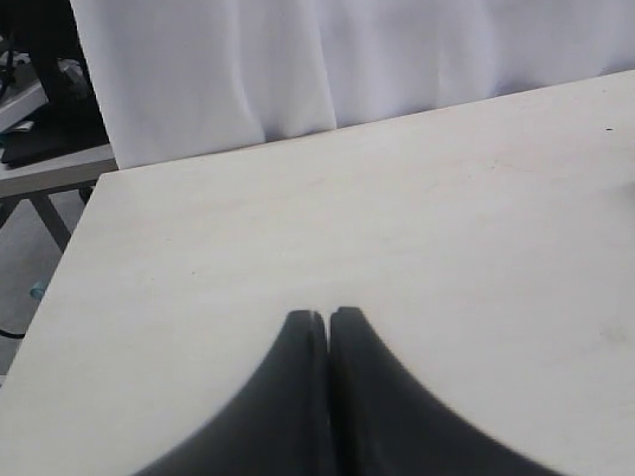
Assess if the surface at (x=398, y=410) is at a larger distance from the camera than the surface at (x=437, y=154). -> no
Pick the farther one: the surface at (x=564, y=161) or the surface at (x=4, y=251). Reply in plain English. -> Comparing the surface at (x=4, y=251) and the surface at (x=564, y=161), the more distant object is the surface at (x=4, y=251).
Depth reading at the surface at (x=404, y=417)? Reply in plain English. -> The distance from the camera to the surface at (x=404, y=417) is 7.5 centimetres.
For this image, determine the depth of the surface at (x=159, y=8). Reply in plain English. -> The surface at (x=159, y=8) is at a depth of 59.7 centimetres.
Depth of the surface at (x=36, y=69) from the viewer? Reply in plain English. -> The estimated depth of the surface at (x=36, y=69) from the camera is 76.7 centimetres.
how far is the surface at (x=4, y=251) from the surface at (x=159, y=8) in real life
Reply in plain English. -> Measured point to point, the surface at (x=159, y=8) and the surface at (x=4, y=251) are 137.6 centimetres apart.
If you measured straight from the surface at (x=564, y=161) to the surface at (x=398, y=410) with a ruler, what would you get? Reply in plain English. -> The distance of the surface at (x=564, y=161) from the surface at (x=398, y=410) is about 51.5 centimetres.
